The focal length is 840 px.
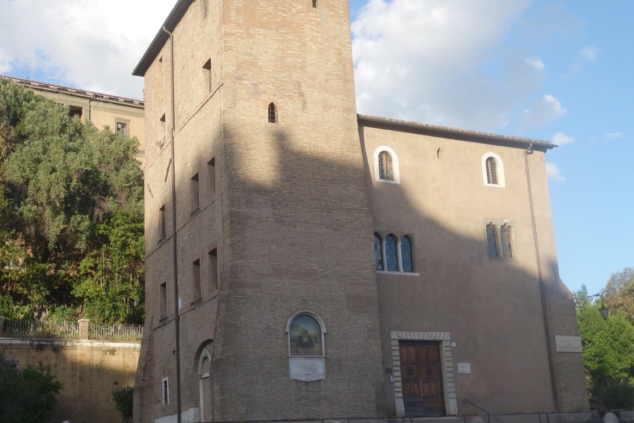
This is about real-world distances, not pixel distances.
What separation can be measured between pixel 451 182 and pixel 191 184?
366 inches

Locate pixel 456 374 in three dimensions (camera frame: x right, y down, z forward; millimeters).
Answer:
(4527, 5297, 27333)

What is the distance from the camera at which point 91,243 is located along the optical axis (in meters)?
40.6

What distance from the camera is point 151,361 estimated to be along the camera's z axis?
29.5m

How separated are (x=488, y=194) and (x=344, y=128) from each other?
6.89m

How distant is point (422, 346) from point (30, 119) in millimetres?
25253

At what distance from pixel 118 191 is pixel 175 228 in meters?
14.3

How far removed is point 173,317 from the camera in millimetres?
27817

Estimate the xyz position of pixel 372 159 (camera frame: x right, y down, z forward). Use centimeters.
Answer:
(188, -177, 2856)

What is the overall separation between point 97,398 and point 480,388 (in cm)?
1650

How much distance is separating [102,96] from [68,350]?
22086 millimetres

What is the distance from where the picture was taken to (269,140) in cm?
2572

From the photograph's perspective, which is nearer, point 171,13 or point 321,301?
point 321,301

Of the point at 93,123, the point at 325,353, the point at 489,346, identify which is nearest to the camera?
the point at 325,353

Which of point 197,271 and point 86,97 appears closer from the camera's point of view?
point 197,271

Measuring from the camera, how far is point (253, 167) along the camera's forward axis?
2515 cm

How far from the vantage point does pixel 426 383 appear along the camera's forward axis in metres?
26.9

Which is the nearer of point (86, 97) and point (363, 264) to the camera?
point (363, 264)

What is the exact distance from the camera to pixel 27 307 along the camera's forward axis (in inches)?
1517

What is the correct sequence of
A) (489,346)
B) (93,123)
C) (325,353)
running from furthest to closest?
(93,123)
(489,346)
(325,353)

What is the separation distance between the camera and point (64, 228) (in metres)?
39.9

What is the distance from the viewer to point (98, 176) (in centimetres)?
4154

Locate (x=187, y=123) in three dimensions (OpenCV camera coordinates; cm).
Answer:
(-442, -299, 2838)
